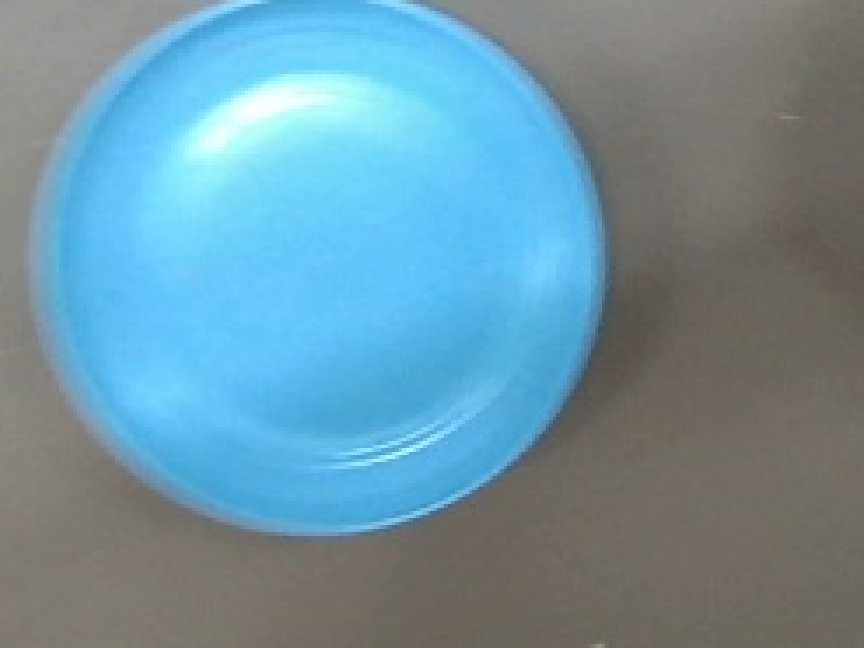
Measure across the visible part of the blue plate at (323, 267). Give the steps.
Physical size ≈ 20.2 cm
Edges: (33, 260), (603, 260)
Size in pixels = 603 - 33 = 570 px
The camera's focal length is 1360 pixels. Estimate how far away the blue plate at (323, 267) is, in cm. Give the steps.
Distance = focal length × physical size / size in pixels = 1360 × 20.2 / 570 = 48.2 cm
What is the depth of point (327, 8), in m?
0.47
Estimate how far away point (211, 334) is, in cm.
50.0
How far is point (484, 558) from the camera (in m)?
0.52
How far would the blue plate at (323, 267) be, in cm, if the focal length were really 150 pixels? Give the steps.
Distance = focal length × physical size / size in pixels = 150 × 20.2 / 570 = 5.3 cm
